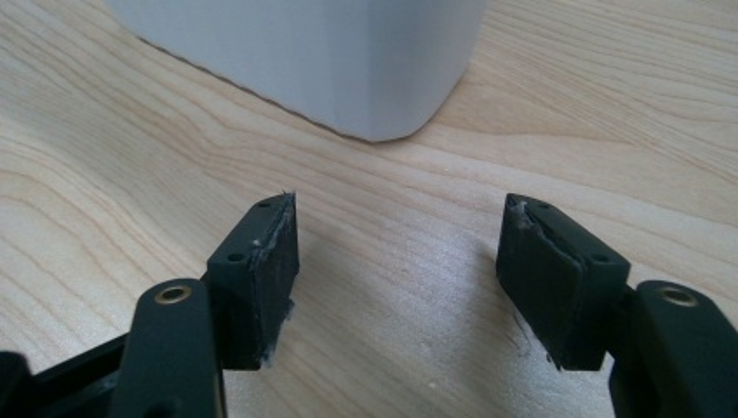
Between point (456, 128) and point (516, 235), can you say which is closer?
point (516, 235)

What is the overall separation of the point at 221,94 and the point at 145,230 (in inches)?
2.26

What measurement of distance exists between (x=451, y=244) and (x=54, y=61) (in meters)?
0.169

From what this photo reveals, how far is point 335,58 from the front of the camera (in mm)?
99

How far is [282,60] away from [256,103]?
32 millimetres

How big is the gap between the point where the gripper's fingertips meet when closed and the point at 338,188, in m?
0.024

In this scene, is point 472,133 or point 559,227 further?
point 472,133

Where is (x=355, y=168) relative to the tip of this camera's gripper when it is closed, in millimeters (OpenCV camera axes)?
(-13, -20, 12)

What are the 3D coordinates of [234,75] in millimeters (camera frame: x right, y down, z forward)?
(-48, -47, 134)

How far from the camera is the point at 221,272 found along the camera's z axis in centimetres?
6.5

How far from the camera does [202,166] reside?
0.410 feet

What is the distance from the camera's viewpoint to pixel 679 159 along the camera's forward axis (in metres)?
0.126

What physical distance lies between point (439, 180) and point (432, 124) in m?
0.023

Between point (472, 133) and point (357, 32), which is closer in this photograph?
point (357, 32)

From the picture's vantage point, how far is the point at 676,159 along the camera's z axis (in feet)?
0.413

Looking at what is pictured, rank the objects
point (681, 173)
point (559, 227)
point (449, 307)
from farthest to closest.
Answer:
point (681, 173), point (449, 307), point (559, 227)

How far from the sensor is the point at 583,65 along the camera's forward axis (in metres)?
0.148

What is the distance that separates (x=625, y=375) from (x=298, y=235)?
0.274 ft

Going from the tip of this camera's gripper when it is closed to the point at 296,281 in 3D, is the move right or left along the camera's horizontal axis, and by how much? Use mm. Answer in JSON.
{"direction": "left", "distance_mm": 29}

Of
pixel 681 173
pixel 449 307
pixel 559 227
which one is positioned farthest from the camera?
pixel 681 173

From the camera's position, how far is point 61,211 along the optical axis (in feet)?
0.383

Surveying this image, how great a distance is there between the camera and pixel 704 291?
0.341 ft

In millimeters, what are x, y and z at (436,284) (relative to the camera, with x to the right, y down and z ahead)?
(19, 21, 105)

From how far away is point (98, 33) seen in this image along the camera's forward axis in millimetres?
158

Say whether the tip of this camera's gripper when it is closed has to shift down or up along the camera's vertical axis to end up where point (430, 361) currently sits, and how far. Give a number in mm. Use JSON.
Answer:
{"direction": "down", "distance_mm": 32}

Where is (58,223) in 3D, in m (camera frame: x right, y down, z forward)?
(-0.095, 0.005, 0.115)

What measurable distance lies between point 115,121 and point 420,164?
4.31 inches
